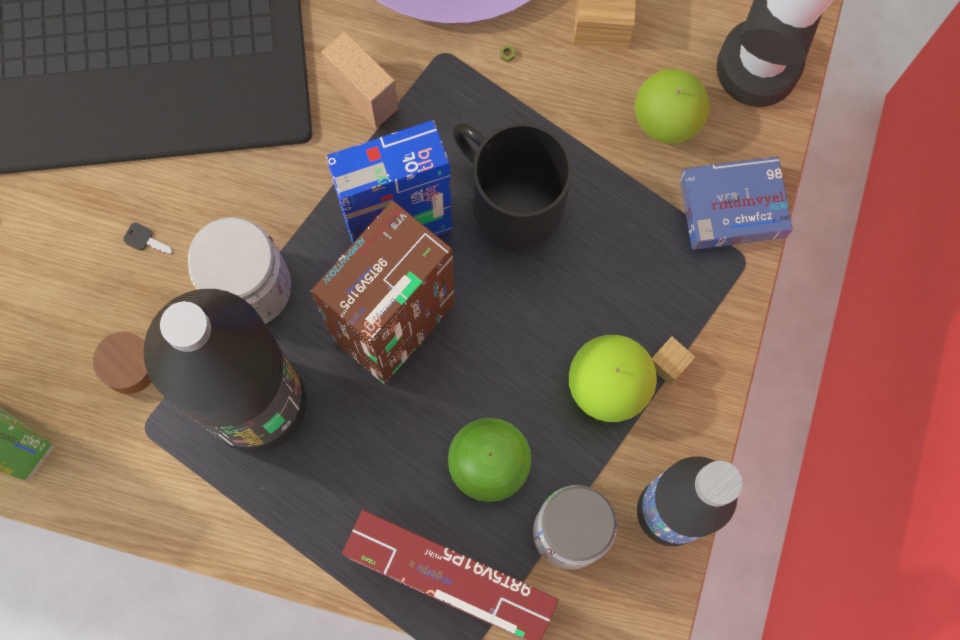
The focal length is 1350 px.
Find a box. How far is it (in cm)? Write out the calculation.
Pixel: (735, 203)
Opposite edges: (685, 209), (786, 196)
Apparent span = sqrt((786 - 685)^2 + (209 - 196)^2) = 102 px
Actual span ≈ 9.0 cm
Distance from the camera = focal length * actual span / apparent span = 1350 * 9.0 / 102 = 119.1 cm
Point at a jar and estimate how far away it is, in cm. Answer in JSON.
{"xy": [241, 264], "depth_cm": 110.4}
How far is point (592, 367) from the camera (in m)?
1.125
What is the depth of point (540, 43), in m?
1.260
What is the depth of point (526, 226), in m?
1.150
